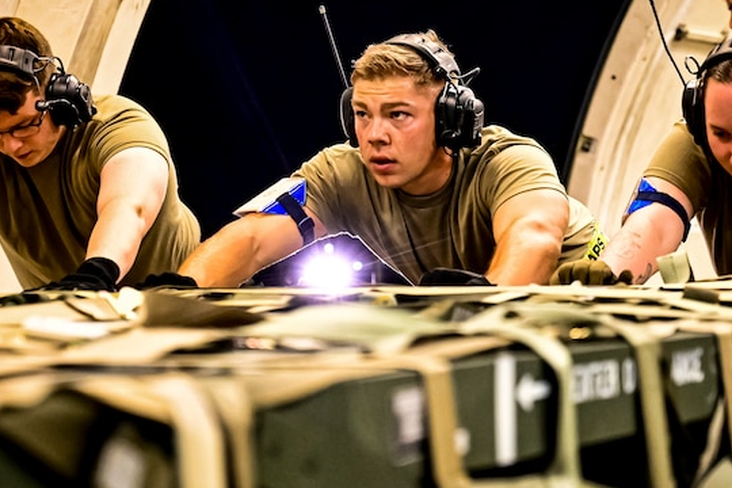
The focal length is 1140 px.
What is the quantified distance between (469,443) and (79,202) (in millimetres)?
2252

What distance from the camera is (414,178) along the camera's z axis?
2876 millimetres

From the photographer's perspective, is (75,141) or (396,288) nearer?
(396,288)

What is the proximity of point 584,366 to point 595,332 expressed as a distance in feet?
0.35

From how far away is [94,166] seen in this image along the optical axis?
281 centimetres

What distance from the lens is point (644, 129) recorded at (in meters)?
4.97

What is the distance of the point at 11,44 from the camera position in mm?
2700

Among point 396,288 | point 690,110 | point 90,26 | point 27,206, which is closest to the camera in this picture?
point 396,288

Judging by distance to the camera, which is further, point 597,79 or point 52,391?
point 597,79

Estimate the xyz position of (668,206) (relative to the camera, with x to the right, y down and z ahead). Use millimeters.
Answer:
(703, -87, 2642)

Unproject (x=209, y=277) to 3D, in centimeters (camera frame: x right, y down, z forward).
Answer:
(-36, 8, 265)

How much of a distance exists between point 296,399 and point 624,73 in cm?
438

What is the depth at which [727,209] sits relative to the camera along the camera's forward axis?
107 inches

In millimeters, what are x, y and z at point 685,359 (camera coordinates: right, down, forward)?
(282, 102, 1009)

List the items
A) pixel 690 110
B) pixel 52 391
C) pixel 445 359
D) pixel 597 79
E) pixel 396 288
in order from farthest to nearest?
1. pixel 597 79
2. pixel 690 110
3. pixel 396 288
4. pixel 445 359
5. pixel 52 391

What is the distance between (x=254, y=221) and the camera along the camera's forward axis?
284cm

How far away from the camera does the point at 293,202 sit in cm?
292

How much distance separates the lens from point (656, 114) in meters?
4.99

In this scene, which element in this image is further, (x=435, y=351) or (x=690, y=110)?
(x=690, y=110)

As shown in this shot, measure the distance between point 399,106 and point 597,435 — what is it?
1.97 m

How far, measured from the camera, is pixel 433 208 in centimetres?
296

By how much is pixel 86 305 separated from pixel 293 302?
244 mm

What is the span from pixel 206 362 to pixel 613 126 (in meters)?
4.34
